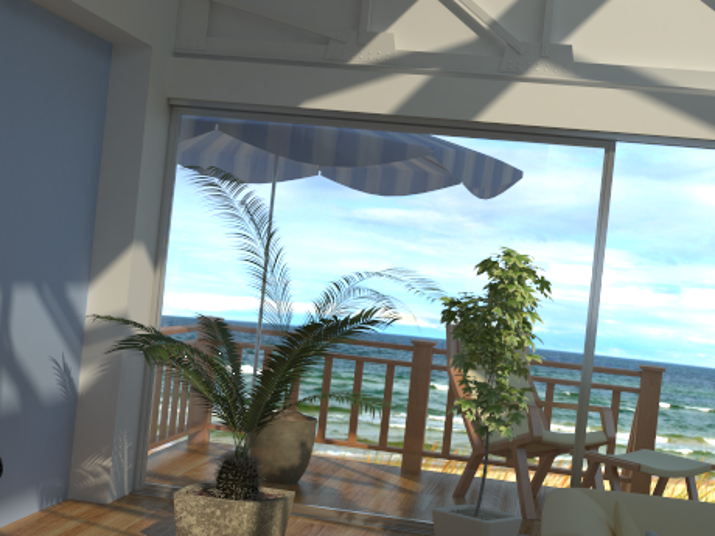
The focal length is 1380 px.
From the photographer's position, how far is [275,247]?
6870mm

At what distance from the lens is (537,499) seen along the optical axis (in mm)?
6666

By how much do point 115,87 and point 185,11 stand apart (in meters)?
0.60

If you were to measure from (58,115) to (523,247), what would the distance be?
7.53ft

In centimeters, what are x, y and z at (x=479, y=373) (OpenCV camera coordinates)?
(59, 51, 671)

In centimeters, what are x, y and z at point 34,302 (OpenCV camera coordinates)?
(-140, 15, 591)

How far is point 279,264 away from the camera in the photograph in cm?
686

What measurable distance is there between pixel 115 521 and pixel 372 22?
2692 mm

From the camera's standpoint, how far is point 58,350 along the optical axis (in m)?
6.25

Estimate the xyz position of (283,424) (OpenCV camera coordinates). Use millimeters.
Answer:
(-369, 782, 6852)

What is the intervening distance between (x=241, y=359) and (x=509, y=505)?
4.89ft

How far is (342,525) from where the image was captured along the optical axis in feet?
21.9

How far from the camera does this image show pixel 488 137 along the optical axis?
6707 millimetres

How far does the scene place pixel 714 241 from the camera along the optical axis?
510 inches

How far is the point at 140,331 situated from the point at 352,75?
1.64 m

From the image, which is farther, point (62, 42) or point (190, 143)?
point (190, 143)

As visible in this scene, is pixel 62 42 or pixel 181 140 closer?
pixel 62 42

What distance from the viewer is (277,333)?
6864mm

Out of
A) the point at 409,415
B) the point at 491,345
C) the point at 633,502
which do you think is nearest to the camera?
the point at 633,502

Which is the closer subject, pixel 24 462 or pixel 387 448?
pixel 24 462

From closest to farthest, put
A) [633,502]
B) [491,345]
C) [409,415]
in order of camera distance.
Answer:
[633,502]
[491,345]
[409,415]

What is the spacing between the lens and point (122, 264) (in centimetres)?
655

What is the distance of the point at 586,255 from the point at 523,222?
0.34 meters
